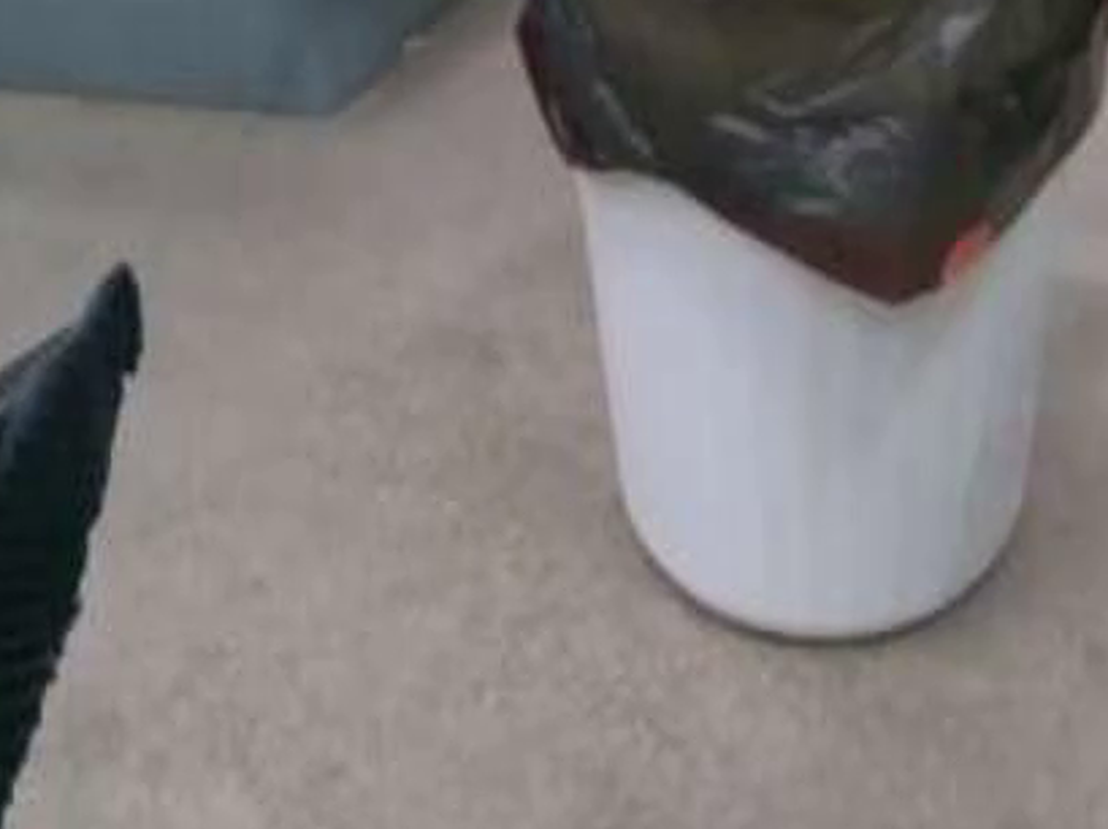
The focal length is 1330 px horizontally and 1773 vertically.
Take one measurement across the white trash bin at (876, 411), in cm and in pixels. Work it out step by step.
Physical size ≈ 19.3 cm
Edges: (609, 401), (1034, 418)
Size in pixels = sqrt((1034 - 609)^2 + (418 - 401)^2) = 425 px
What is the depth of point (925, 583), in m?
0.596
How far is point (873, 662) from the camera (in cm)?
59.7
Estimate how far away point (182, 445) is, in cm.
79.7
